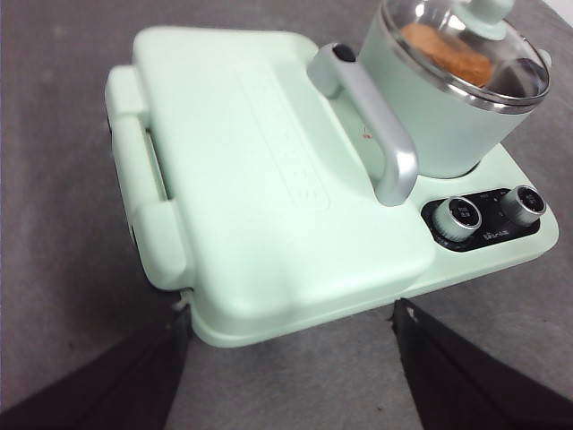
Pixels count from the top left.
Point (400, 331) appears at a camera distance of 0.113 m.
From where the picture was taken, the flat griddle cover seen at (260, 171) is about 0.274 m away.
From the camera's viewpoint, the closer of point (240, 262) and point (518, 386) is point (518, 386).
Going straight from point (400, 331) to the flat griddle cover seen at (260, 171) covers 0.180 m.
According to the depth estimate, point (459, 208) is 0.328 m from the camera.
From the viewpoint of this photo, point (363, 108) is 0.289 m away.
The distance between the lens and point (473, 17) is 0.328 m.
